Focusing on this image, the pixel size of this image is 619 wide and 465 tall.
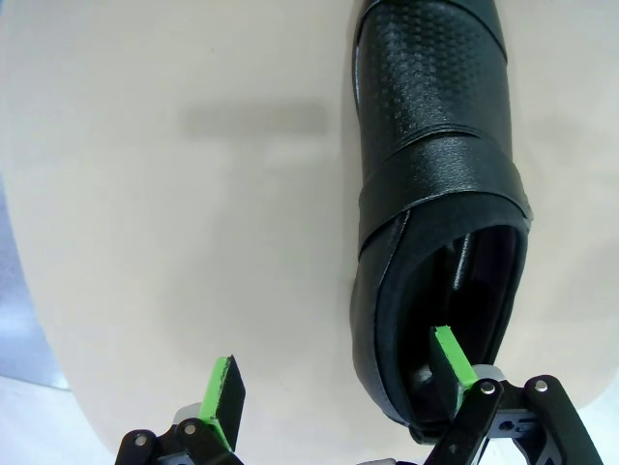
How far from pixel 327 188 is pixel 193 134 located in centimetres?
8.2

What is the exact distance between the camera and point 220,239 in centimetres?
20.3

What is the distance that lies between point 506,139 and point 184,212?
0.177m

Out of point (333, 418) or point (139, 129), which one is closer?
point (139, 129)

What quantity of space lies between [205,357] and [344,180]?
15.6 cm

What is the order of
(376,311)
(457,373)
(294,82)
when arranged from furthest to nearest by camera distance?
(294,82), (376,311), (457,373)

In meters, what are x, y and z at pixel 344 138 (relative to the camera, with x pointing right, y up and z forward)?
(0.015, 0.063, 0.187)

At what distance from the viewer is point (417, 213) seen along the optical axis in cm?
11.8

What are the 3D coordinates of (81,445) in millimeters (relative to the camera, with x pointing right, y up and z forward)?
(-1317, -1084, 1423)

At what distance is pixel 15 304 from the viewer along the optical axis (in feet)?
3.637

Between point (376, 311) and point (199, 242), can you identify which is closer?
point (376, 311)

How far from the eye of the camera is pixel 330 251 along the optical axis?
0.693ft

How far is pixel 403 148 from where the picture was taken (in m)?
0.126

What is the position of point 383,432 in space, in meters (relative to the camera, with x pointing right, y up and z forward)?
(0.059, -0.162, 0.280)

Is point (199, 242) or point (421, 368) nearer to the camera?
point (421, 368)

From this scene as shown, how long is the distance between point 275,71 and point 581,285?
289 mm

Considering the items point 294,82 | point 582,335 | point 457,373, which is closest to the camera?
point 457,373

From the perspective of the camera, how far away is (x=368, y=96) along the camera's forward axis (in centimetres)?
14.3

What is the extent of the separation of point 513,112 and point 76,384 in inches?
15.51

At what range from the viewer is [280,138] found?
184 millimetres

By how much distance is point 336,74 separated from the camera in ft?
0.568

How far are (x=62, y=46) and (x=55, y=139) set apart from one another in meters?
0.060

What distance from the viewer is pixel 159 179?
18.6cm
